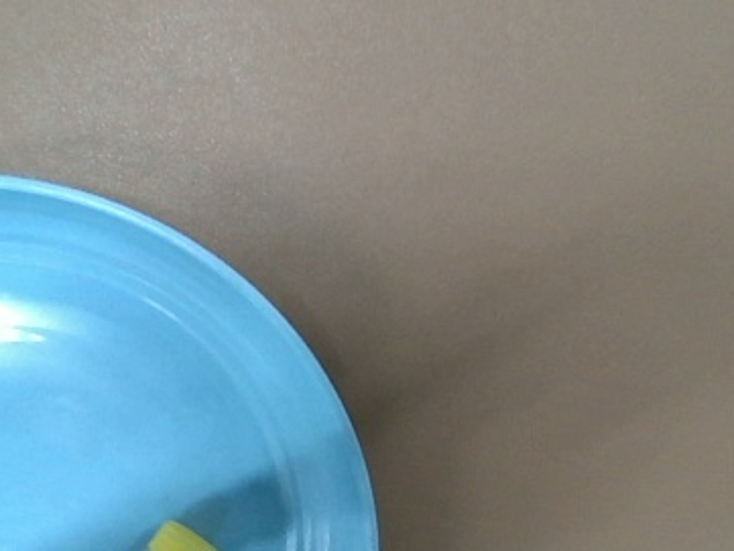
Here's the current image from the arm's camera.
Input: For this image, determine the depth of the blue plate located at (322, 409). In cm, please. Tell me briefly.
Output: Its depth is about 19.8 centimeters.
Input: Let me know the depth of the point at (346, 216). In cm, please. Tell me briefly.
Output: 21.6 centimeters from the camera.
Input: I want to know how far the point at (491, 515) is from the camera. In cm, please. Tell me briefly.
Output: It's roughly 23.0 centimeters from the lens.
Input: Okay, the point at (249, 301) versus the point at (375, 462): which one's closer to the camera? Tell me briefly.
Output: Looks like the point at (249, 301).
